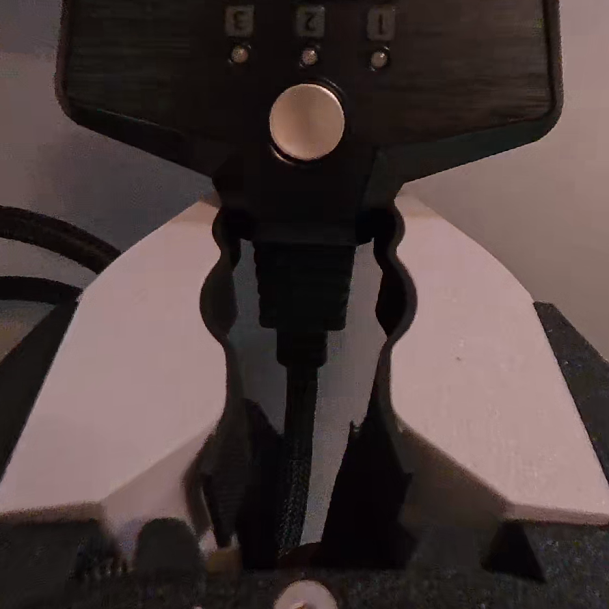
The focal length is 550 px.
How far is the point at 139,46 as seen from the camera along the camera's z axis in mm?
100

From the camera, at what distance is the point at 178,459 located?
2.81 inches

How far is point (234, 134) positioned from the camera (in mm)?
103

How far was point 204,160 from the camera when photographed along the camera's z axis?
0.352ft

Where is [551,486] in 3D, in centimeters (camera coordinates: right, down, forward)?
(3.0, 2.1, 6.8)

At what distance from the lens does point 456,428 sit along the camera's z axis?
0.245 feet

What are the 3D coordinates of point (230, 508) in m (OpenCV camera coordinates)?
(-0.010, 0.028, 0.081)

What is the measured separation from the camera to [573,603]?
5.9cm

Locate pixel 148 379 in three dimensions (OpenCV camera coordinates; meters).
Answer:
(-0.022, 0.010, 0.081)

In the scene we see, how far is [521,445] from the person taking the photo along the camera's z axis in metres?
0.07

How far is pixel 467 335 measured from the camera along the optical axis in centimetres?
8.7

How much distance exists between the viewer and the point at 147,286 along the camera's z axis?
0.317 ft
